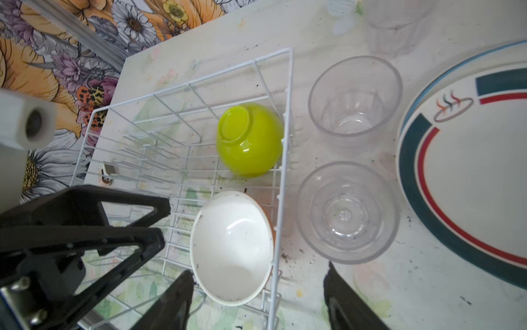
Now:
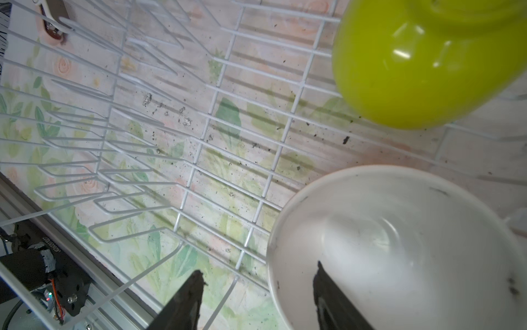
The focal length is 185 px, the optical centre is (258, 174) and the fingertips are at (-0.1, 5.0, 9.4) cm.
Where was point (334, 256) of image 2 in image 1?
[237, 248]
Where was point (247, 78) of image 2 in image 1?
[198, 174]
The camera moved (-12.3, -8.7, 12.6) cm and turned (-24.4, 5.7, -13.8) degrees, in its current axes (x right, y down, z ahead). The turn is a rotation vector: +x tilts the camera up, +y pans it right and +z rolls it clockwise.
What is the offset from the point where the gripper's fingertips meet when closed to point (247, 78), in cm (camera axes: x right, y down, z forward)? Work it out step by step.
In image 1: (198, 174)
Lens distortion: small
Without the rotation = (198, 174) rotated by (24.4, -5.7, 13.8) degrees = (181, 69)
Parallax in x = 181 - 247 = -66 px
Pixels from centre = 181 - 258 = -77 px
Depth = (focal length × move right - pixels from centre × move ahead) / parallax = (185 × (-12.3) - (-77) × 12.6) / (-66) = (-2275.5 - (-970.2)) / (-66) = -1305.3 / (-66) = 19.8 cm
Right of the camera ≈ -1.2 cm
Down from the camera ≈ -9.7 cm
From the fingertips = (right, down, depth) - fingertips = (-1.2, -9.7, 19.8) - (-0.1, 5.0, 9.4) = (-1.1, -14.7, 10.4) cm
Between the fingers? no
